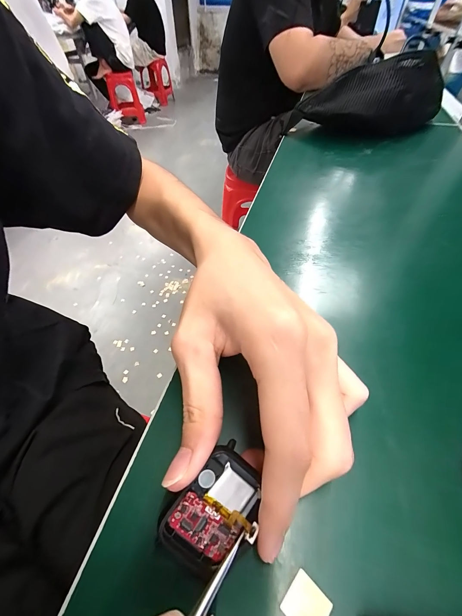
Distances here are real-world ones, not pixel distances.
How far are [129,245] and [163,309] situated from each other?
61.4cm

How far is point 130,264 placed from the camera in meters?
1.427

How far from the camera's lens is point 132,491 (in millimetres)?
130

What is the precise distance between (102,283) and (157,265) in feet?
0.959

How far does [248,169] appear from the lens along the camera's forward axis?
938 millimetres

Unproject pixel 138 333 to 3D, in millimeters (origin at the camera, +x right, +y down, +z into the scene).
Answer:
(-395, 110, 1100)

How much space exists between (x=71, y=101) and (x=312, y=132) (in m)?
0.408

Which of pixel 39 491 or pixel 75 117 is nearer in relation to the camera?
pixel 75 117

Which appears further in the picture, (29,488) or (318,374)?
(29,488)

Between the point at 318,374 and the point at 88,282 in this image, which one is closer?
the point at 318,374

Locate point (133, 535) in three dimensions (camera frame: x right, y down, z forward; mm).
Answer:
(-46, 107, 120)

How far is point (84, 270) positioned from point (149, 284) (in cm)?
45.2

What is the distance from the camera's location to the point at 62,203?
0.245m

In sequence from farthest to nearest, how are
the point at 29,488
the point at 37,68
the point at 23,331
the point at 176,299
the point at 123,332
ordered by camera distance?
the point at 176,299
the point at 123,332
the point at 23,331
the point at 29,488
the point at 37,68

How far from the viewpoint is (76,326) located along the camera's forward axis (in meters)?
0.363

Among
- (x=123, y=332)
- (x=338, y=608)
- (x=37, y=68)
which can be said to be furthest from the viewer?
(x=123, y=332)

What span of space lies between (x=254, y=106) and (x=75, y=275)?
1.103 m

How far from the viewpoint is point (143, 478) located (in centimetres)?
13.2

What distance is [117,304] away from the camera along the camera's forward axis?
3.950 ft

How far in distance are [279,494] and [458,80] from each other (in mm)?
2533

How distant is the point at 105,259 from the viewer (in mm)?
1522

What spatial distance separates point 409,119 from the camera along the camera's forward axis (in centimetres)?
41.6

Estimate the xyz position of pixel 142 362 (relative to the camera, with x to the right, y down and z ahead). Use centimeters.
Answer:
(-34.6, 21.4, 100.6)
